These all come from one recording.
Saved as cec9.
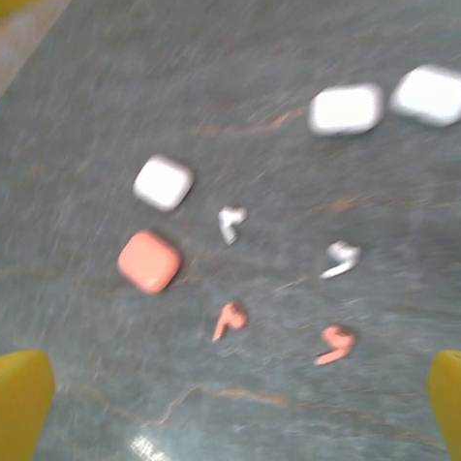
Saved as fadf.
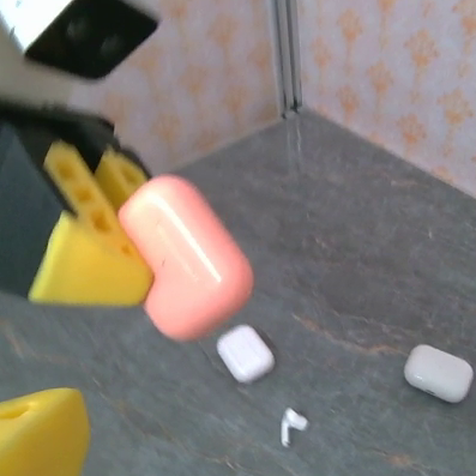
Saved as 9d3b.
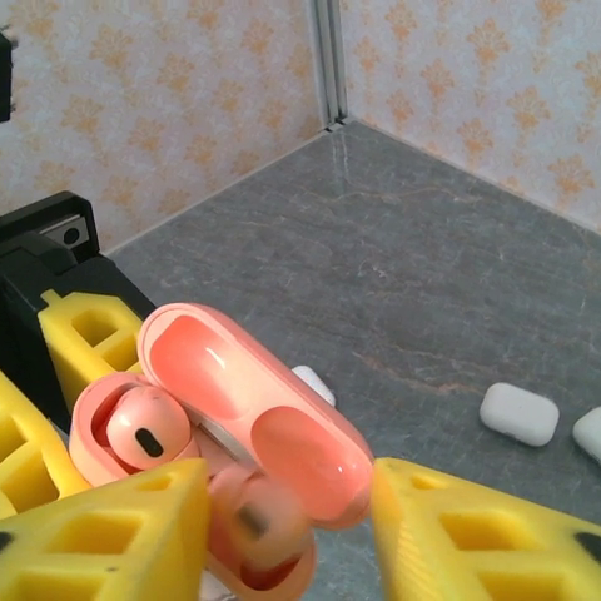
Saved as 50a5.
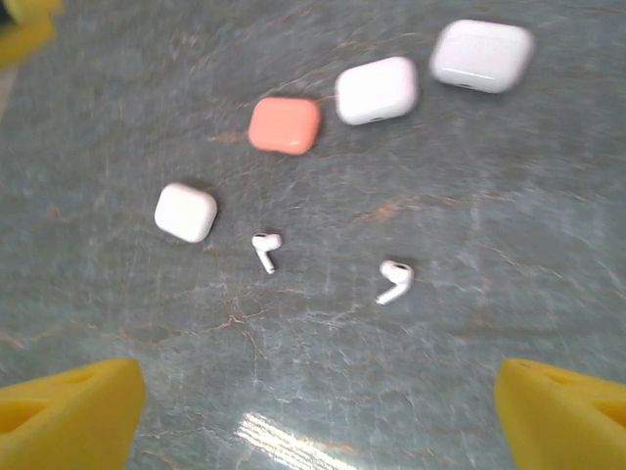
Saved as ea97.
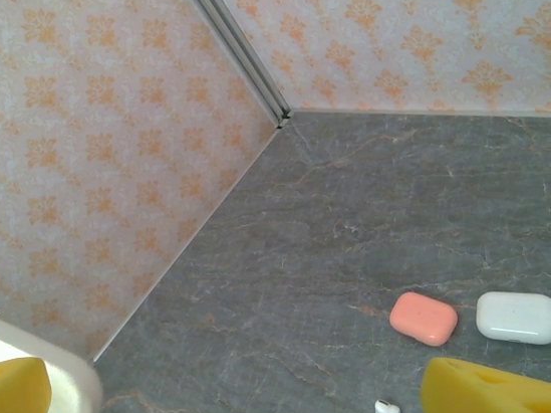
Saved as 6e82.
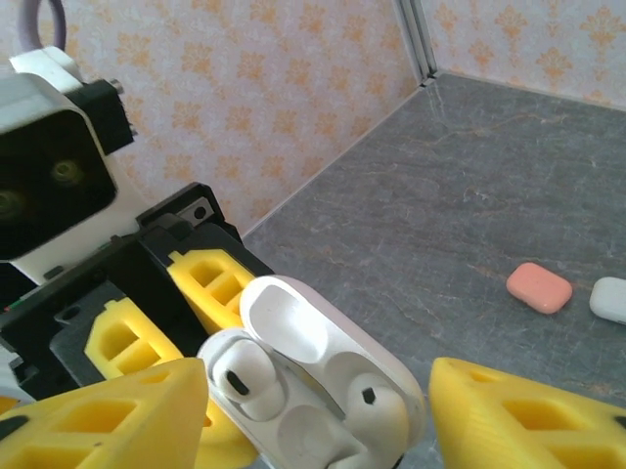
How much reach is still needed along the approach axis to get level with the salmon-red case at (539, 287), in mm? 272
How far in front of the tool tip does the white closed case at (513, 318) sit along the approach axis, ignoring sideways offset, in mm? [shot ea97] 203
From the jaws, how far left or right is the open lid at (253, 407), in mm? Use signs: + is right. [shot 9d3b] -8
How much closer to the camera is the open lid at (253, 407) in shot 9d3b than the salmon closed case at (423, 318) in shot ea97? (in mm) 284
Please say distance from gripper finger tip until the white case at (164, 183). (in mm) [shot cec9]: 302
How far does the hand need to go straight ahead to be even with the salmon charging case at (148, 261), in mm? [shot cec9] 233
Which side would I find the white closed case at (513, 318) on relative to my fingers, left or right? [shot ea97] right
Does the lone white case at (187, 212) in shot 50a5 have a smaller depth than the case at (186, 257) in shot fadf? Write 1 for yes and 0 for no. 0
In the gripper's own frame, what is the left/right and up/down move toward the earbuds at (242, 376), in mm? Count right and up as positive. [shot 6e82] (-19, -4)
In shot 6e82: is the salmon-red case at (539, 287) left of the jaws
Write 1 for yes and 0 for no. 0
